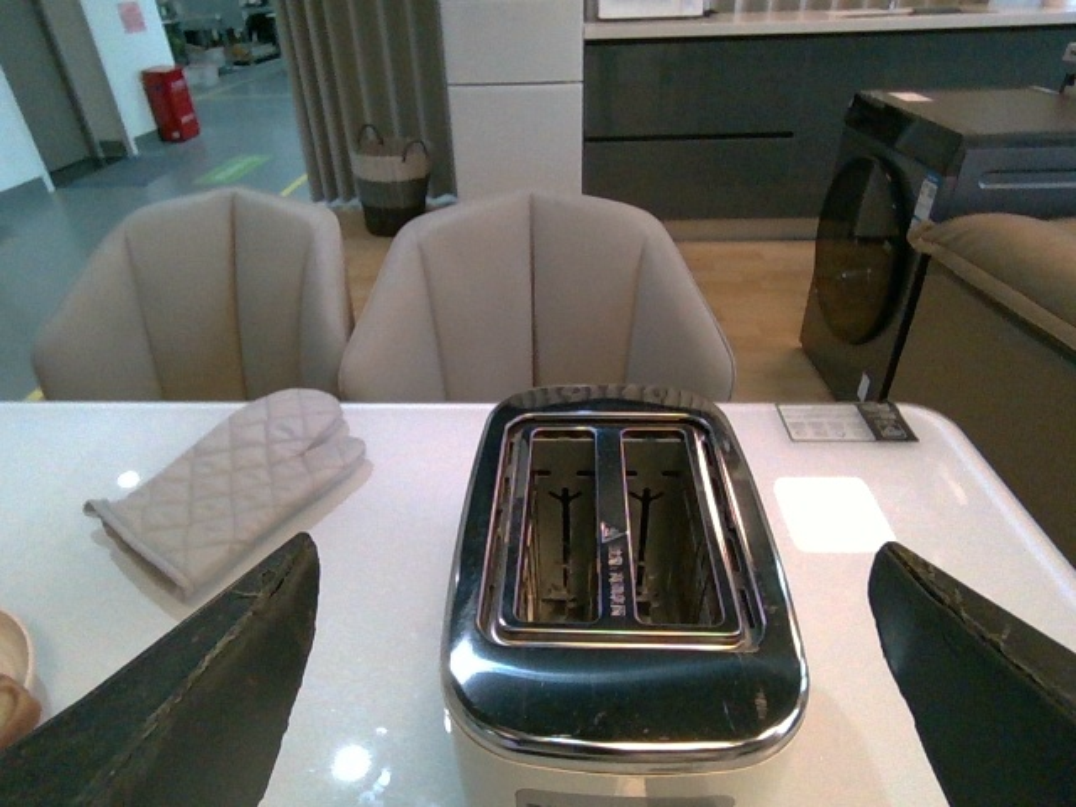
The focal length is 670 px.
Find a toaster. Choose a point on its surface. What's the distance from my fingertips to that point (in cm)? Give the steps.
Where the fingertips would meet: at (590, 561), depth ≈ 10.0 cm
Toaster: at (626, 664), depth ≈ 26.4 cm
Ahead = object depth - fingertip depth = 26.4 - 10.0 = 16.4 cm
Right of the fingertips ≈ 2.7 cm
Down from the fingertips ≈ 7.8 cm
Straight-line distance = √(ahead² + right² + down²) = √(16.4² + 2.7² + 7.8²) = 18.4 cm
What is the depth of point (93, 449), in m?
0.717
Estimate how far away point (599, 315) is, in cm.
90.5
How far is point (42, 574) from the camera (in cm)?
56.7
